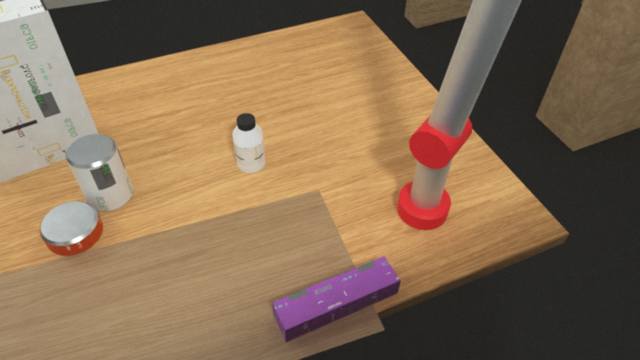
Relative to the camera, the box at (335,298) sits at a depth of 28.1 inches.
The can at (71,228) lies at a distance from the bottle at (248,144) of about 11.7 inches.
The camera depth at the spot at (81,71) is 104.0 inches.
Measured point to point, the box at (335,298) and the spot at (4,141) are 23.2 inches apart.
